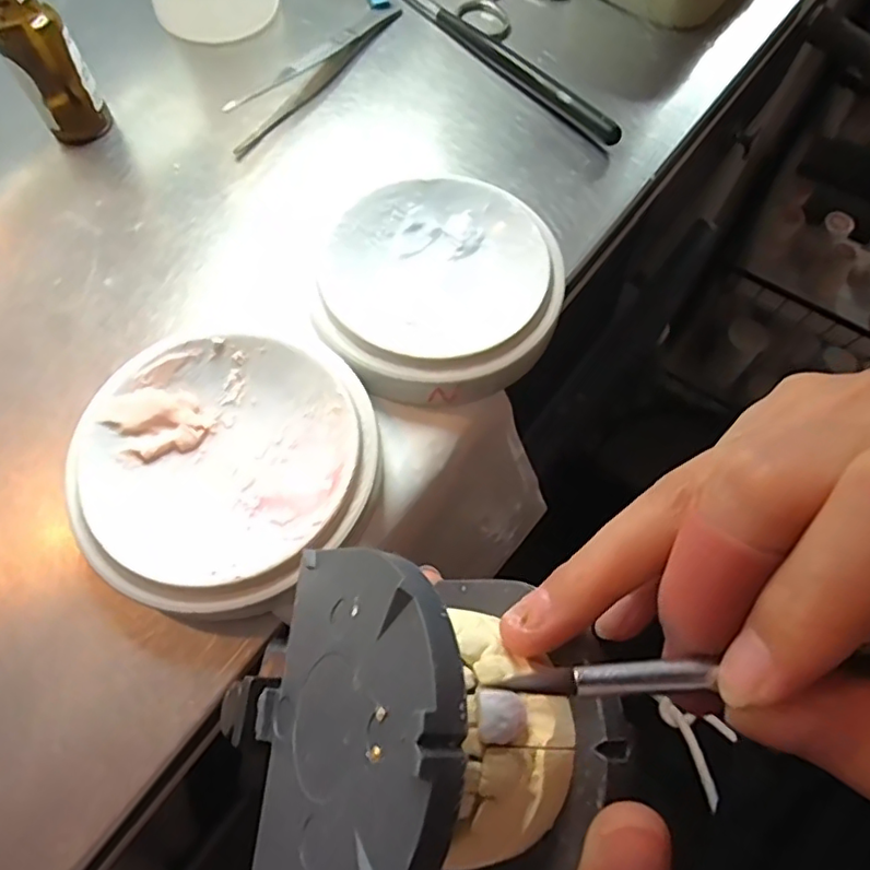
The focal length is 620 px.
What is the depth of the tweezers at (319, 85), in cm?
28.7
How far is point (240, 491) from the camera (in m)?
0.184
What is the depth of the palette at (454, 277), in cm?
22.5
